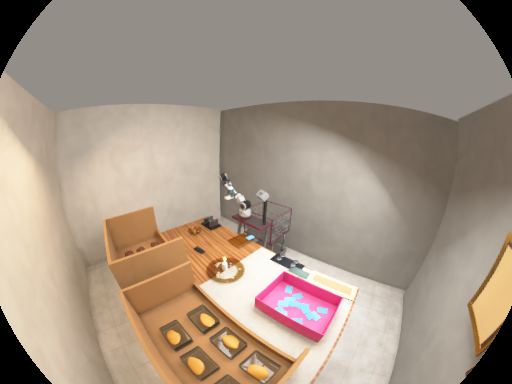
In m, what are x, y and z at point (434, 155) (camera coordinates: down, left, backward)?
(-0.448, -2.190, -1.197)

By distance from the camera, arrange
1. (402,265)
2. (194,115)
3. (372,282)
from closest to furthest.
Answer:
(402,265) → (372,282) → (194,115)

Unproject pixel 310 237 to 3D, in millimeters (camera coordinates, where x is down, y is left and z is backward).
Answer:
(762, -912, -2657)

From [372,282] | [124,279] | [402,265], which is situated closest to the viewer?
[124,279]

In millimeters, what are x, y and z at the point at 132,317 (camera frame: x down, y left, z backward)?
(697, 685, -570)

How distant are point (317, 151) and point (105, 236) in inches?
107.60

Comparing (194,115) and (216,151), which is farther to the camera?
(216,151)

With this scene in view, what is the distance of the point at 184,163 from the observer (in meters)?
2.974

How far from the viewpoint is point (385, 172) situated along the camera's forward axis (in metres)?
1.715

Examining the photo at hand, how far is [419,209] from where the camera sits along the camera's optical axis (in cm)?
144.6

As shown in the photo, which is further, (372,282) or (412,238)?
(372,282)

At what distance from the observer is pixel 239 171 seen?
343.7 cm

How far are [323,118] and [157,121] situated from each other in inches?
104.00

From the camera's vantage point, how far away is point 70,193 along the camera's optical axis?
1.415 metres

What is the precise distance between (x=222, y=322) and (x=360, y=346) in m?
1.589

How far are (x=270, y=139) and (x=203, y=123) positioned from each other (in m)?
1.400

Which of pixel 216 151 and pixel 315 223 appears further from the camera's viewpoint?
pixel 216 151

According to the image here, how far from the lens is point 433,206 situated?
1.295 m

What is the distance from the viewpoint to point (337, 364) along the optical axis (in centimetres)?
89.4

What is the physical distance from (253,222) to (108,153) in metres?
2.445

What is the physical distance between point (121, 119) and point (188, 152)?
1427 mm

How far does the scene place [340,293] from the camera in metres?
1.125

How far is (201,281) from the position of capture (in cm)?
128.2
